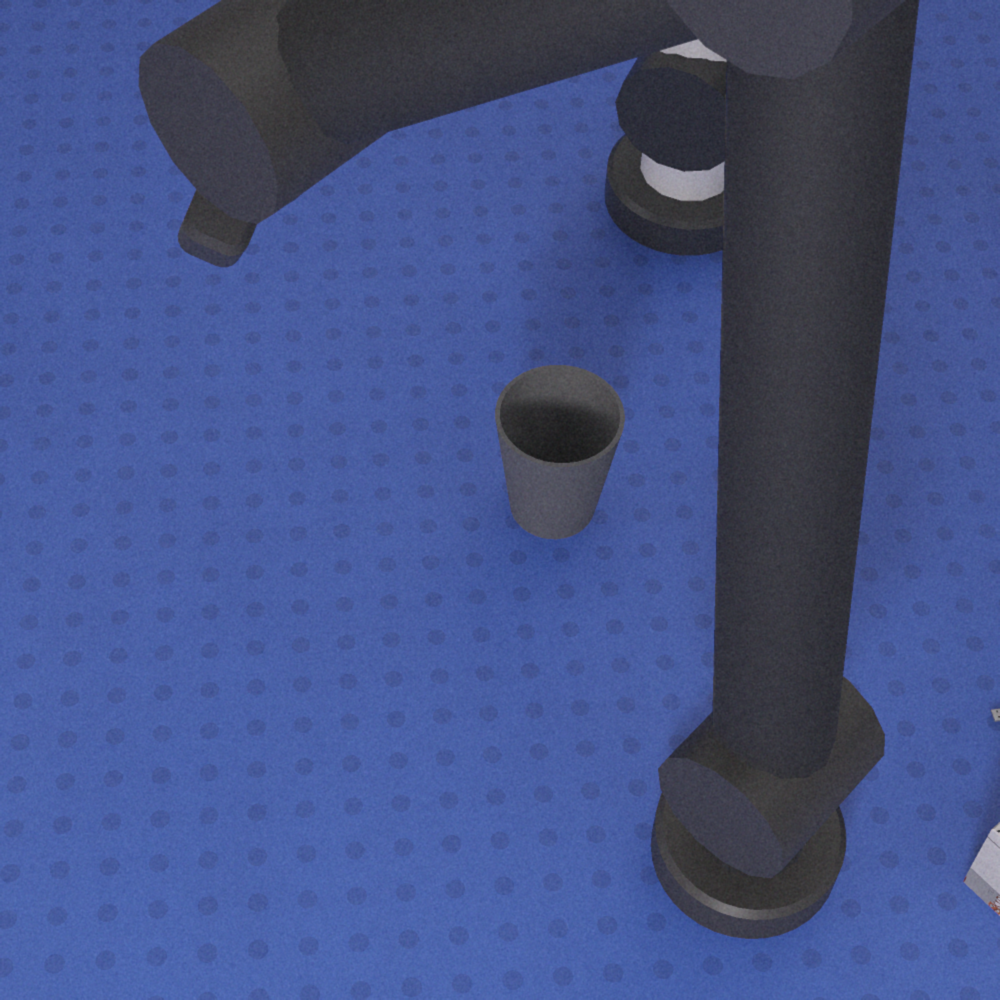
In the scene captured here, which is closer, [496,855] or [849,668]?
[496,855]

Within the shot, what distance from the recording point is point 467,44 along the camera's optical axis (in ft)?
2.165

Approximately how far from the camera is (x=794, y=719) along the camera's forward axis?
88.7 centimetres

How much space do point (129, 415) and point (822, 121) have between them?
0.717 meters

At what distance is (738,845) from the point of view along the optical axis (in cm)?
95.6

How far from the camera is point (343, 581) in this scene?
1164 millimetres

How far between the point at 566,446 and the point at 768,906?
335 mm

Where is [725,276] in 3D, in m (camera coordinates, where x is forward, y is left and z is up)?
(0.704, -0.086, 0.085)

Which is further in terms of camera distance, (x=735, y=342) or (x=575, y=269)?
(x=575, y=269)

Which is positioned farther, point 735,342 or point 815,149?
point 735,342

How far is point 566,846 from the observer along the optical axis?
1063 millimetres

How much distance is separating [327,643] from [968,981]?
422 millimetres

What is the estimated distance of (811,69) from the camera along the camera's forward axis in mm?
578

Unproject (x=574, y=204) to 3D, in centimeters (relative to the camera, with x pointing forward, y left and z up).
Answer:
(136.1, -5.5, 21.8)

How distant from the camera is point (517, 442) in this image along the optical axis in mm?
1178

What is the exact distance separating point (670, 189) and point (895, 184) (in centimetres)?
65.9

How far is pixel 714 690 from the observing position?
922 mm
